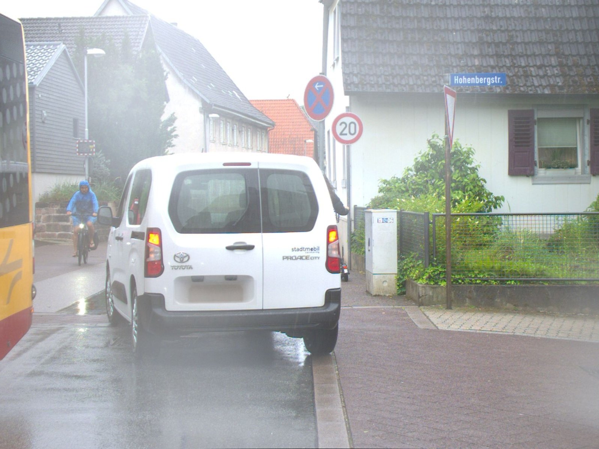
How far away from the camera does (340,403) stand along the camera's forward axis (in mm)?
9128

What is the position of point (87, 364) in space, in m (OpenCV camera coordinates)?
(-1.73, 1.14, 10.50)

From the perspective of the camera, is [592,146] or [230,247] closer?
[230,247]

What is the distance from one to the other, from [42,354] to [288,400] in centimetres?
236

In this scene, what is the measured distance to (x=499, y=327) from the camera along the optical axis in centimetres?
1368

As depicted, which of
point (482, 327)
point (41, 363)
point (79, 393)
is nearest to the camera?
point (79, 393)

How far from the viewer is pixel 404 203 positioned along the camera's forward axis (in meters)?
20.3

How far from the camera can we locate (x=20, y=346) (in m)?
9.15

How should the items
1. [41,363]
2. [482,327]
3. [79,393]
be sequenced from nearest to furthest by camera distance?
[79,393] < [41,363] < [482,327]

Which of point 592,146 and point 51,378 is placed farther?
point 592,146

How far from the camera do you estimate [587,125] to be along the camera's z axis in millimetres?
24854

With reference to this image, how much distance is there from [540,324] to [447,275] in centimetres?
155

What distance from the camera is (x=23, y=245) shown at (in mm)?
9218

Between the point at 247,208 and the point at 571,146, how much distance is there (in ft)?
50.8

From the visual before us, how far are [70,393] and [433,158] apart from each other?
45.9ft

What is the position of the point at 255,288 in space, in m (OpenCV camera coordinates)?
(-0.36, 0.53, 10.58)

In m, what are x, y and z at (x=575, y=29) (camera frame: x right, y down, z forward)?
(5.50, -3.87, 25.51)

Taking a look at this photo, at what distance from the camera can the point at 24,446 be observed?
7552mm

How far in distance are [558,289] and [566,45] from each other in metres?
11.4

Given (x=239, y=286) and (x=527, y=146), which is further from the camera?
(x=527, y=146)

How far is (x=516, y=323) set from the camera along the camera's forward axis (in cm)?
1401

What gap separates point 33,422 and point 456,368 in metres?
4.05

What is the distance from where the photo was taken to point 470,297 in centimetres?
1514
